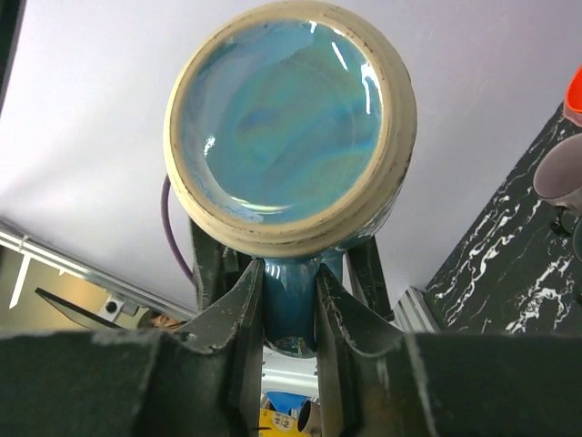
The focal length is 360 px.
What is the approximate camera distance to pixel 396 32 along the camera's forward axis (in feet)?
2.005

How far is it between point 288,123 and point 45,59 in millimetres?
755

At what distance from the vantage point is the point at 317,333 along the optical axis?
0.124 m

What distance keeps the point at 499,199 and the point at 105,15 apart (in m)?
0.769

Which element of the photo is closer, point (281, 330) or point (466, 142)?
point (281, 330)

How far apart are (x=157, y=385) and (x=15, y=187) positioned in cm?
90.3

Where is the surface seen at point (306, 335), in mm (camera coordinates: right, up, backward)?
(4, -38, -121)

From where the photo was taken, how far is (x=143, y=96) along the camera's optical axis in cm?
65.9

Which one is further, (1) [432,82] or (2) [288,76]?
(1) [432,82]

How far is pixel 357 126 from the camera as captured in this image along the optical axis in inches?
3.83

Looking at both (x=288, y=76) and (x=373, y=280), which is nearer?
(x=288, y=76)

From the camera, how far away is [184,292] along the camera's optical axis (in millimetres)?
810

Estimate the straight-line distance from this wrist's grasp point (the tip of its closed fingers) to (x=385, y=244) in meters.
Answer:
0.630

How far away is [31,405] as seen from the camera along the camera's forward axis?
0.030m

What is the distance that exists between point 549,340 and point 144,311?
87.6 centimetres

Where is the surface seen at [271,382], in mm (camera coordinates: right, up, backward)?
(-35, -239, -530)

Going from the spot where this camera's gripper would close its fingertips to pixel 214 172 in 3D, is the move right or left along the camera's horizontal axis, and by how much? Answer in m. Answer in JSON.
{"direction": "left", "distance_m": 0.022}

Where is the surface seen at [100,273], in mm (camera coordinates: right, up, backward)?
(-432, -114, -786)

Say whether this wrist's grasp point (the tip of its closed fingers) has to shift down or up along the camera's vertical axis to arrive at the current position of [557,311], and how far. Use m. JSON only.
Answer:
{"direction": "down", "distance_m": 0.091}

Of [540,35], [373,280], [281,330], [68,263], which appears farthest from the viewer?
[68,263]

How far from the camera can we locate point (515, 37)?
1.987 ft

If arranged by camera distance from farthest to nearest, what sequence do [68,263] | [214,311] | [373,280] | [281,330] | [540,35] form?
[68,263] > [540,35] > [373,280] > [281,330] > [214,311]

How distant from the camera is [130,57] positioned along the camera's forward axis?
2.086 ft

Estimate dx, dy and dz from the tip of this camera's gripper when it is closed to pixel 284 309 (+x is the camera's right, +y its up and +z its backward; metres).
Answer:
(-0.002, -0.010, 0.029)

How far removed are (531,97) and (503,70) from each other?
74 mm

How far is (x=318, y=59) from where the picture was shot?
0.331 feet

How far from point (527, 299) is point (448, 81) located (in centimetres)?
39.1
